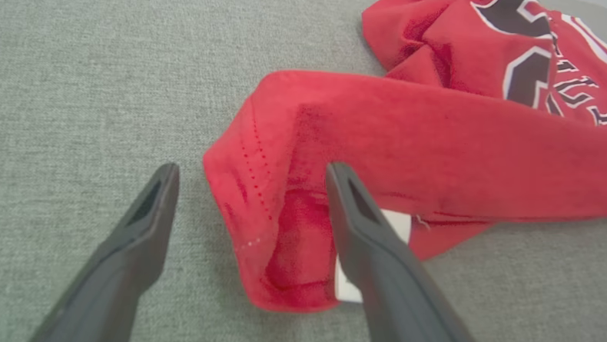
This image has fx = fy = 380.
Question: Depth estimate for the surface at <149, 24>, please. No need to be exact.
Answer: 18 centimeters.

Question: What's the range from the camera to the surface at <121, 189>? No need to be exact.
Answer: 13 centimeters.

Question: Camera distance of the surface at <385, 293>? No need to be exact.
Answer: 7 centimeters.

